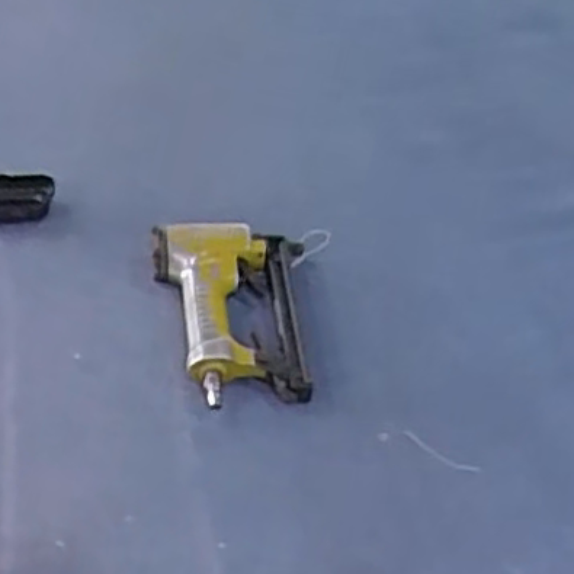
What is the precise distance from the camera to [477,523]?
2.278 ft

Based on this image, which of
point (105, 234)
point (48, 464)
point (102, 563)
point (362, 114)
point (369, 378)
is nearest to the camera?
point (102, 563)

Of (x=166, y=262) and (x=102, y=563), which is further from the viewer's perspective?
(x=166, y=262)

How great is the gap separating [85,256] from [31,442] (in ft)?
0.717

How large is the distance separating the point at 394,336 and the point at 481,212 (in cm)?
22.1

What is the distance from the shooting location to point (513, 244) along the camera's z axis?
0.950m

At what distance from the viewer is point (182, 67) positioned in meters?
1.275

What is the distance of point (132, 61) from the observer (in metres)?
1.290

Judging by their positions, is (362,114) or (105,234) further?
(362,114)

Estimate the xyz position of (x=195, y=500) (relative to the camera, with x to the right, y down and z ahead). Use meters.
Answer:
(-0.070, 0.165, 0.688)

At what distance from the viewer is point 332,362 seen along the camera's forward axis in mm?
788

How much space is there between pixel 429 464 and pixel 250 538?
16.2 centimetres

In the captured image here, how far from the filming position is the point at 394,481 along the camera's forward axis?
0.715m

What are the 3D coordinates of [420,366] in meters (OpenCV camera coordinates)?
(0.115, 0.070, 0.802)

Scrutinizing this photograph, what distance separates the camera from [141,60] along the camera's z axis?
1266 mm

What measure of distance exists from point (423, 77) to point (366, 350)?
48.9 centimetres

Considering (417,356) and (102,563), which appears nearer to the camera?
(102,563)

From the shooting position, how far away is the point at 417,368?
80.0 centimetres

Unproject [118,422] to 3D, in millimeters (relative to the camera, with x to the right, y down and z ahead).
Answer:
(-140, 112, 740)

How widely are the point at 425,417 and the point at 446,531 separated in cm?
10.8

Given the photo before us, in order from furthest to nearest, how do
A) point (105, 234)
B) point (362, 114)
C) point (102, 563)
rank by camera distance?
1. point (362, 114)
2. point (105, 234)
3. point (102, 563)

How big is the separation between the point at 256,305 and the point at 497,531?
0.959 ft

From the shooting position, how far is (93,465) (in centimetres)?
71.0
